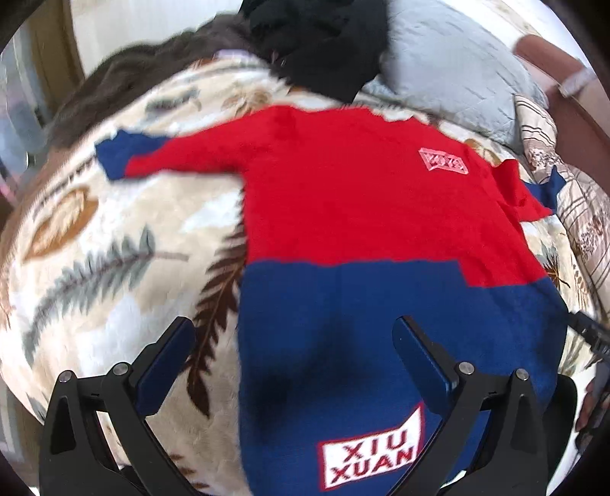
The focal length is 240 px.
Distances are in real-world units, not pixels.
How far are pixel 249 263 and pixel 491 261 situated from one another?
0.818ft

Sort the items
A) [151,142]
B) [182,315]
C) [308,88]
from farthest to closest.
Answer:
[308,88]
[151,142]
[182,315]

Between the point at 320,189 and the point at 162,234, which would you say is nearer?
the point at 162,234

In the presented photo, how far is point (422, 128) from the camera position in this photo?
1.026ft

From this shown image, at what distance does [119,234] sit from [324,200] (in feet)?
0.66

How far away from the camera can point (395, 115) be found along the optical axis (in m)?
0.37

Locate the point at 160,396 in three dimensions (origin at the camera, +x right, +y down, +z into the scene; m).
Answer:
(-0.051, 0.056, 0.066)

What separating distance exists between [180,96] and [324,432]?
1.832 feet

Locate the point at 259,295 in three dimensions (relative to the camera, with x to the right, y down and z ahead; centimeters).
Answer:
(-2.3, 3.1, 15.6)

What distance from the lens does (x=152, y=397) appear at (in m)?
0.06

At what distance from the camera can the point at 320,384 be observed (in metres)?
0.13

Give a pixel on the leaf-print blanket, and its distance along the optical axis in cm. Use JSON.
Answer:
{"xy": [114, 248], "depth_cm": 17.3}

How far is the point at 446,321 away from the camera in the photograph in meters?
0.15

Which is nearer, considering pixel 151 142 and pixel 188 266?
pixel 188 266

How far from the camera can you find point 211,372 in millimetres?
136

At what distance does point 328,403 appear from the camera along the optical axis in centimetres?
12.4

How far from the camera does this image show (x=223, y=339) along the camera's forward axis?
0.493 feet
